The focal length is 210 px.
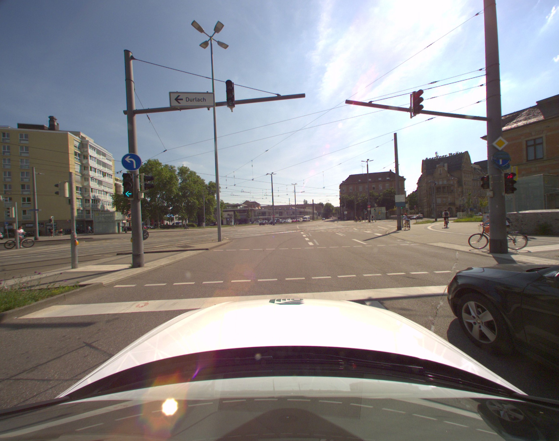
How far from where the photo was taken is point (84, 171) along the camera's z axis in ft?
169

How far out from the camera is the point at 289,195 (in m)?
34.7

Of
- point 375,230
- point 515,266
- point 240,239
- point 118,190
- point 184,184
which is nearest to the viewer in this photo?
point 515,266

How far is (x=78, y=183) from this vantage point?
50461 millimetres

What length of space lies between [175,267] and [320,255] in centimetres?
557

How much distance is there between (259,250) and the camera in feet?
35.0

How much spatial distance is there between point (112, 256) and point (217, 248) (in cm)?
489

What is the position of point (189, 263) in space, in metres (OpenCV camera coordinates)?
(-3.49, 1.61, 7.75)

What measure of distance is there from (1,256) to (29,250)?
3.29 metres

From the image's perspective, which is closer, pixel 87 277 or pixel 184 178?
pixel 87 277

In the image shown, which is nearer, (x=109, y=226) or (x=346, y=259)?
(x=346, y=259)

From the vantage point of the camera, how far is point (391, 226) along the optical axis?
29.5 metres

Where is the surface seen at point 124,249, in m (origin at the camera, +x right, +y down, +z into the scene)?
(-9.67, 1.84, 12.77)

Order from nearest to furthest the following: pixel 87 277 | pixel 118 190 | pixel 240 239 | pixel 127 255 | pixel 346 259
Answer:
pixel 87 277
pixel 346 259
pixel 127 255
pixel 240 239
pixel 118 190

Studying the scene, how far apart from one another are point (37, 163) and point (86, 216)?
1360 centimetres

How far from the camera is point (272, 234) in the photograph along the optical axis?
69.6 ft

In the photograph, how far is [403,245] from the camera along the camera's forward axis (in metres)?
11.6

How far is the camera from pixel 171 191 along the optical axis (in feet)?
196

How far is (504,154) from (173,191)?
65563mm

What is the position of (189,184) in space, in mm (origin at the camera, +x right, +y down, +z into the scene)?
(-28452, -10509, 63331)

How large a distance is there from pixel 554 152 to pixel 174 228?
214ft

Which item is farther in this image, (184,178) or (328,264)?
(184,178)

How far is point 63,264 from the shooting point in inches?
342
